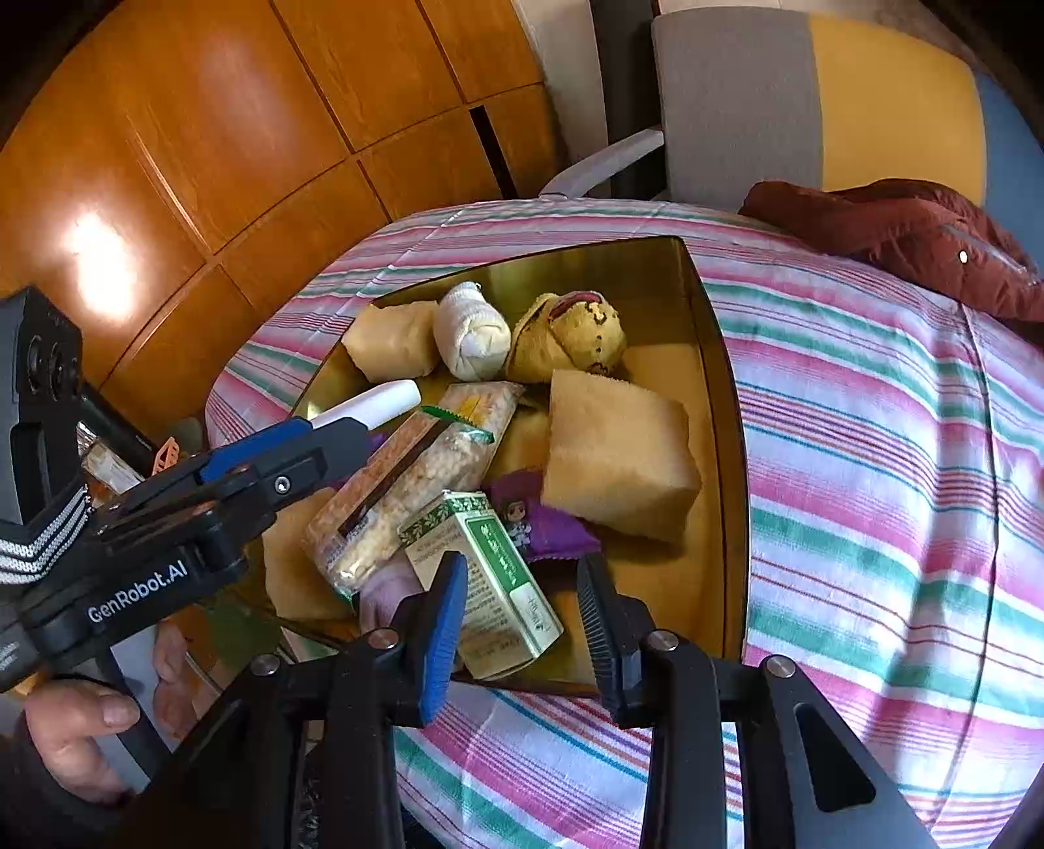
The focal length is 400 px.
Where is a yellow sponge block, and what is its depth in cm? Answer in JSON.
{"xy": [621, 467], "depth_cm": 14.4}
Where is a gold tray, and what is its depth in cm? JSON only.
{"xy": [693, 588], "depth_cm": 15.7}
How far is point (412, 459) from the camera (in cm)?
18.3
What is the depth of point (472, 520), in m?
0.150
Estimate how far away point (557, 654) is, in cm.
15.9
